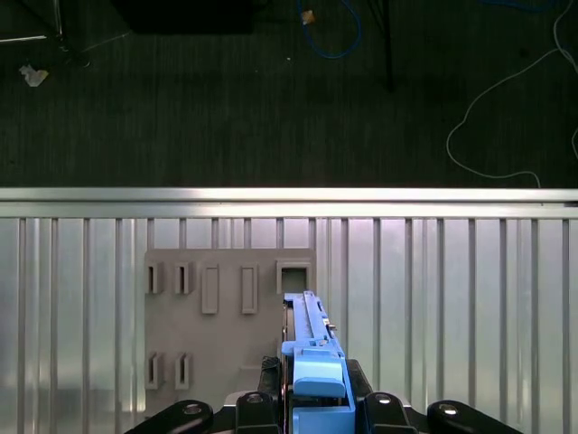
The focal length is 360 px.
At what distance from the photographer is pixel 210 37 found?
4.158ft

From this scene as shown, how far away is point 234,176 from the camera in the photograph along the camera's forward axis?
49.93 inches

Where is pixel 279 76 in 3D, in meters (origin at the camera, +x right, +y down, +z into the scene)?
(-0.035, -0.517, 1.271)

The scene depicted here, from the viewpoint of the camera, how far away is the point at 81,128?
4.127 feet

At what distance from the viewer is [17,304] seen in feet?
1.425

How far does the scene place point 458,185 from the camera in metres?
1.287

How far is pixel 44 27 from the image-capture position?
3.586 feet

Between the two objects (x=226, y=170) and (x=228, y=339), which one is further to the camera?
(x=226, y=170)

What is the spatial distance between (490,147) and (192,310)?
4.156ft

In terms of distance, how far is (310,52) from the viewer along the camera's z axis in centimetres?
127.4

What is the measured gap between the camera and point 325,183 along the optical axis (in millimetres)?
1275

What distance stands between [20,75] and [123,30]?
0.396 metres

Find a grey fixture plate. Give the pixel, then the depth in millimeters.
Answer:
[226, 316], 426 millimeters

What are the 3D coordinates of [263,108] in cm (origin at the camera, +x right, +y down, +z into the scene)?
(-9.2, -40.0, 127.0)

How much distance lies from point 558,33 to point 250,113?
1.170 metres

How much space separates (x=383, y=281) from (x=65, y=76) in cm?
135.7

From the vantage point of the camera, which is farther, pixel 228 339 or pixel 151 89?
pixel 151 89

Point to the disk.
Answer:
(312, 348)
